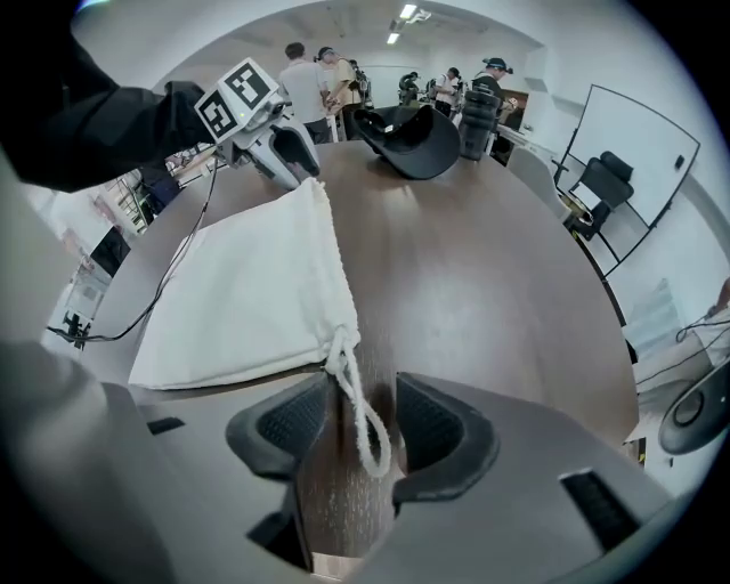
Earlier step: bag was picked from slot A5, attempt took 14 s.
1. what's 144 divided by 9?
144 divided by 9 is 16.
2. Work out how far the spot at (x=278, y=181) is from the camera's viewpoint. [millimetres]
218mm
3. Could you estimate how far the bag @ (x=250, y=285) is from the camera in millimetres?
149mm
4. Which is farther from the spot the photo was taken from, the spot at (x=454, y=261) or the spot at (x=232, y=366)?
the spot at (x=454, y=261)
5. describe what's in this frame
A gripper faces a white drawstring bag on a dark brown round-edged table, with a black cap, a dark bottle and another gripper with square black-and-white markers further back, and several people in the room behind.
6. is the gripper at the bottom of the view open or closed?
It's open.
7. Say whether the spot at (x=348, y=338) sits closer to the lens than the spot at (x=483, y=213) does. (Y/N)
Y
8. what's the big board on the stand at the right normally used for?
writing and drawing with markers
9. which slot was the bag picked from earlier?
slot A5
